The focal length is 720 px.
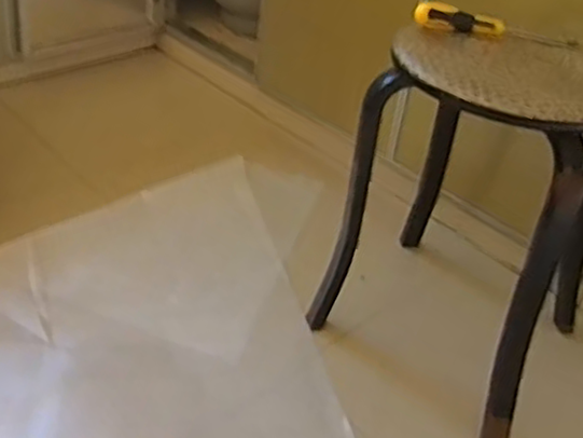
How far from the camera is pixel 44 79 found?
66.28 inches

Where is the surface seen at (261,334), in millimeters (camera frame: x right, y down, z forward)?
(-46, 161, 1066)

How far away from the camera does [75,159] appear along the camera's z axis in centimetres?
135.9

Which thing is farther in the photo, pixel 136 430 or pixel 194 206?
pixel 194 206

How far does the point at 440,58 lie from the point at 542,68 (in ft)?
0.406

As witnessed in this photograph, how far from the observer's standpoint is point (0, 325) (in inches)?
39.82

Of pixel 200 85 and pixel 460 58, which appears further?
pixel 200 85

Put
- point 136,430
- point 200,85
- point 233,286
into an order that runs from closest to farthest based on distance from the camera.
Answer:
1. point 136,430
2. point 233,286
3. point 200,85

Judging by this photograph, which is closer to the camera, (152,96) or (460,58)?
(460,58)

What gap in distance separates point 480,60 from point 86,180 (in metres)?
0.768

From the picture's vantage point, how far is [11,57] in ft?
5.176

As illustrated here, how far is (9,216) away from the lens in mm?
1185

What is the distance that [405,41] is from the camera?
86.4 centimetres

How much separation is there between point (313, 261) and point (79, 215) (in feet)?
1.358

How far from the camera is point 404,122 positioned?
1289mm

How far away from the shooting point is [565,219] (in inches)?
31.78

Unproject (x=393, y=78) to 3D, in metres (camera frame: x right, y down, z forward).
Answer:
(0.126, -0.176, 0.885)

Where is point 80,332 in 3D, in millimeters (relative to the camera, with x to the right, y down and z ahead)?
(-301, 158, 1032)

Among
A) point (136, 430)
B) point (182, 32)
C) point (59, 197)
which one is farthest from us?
point (182, 32)

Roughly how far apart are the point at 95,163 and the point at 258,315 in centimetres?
49.6

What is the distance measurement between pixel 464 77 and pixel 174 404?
1.783 feet

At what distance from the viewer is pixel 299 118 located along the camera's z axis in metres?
1.560

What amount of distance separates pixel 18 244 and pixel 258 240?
394 mm
